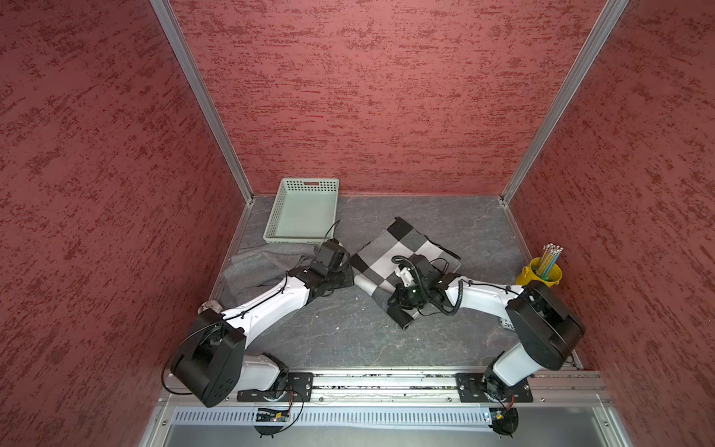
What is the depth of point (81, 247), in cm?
53.1
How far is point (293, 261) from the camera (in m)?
0.950
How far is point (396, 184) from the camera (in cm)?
121.8
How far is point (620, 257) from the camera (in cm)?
71.5
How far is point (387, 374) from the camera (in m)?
0.790
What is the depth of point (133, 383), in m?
0.655
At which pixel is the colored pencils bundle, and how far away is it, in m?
(550, 253), 0.848 m
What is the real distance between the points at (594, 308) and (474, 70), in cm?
80.0
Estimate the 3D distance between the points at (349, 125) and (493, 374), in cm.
87.7
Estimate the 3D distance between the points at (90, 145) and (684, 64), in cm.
124.8
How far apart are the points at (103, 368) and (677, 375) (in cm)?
123.7
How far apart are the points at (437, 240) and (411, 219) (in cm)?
15.1
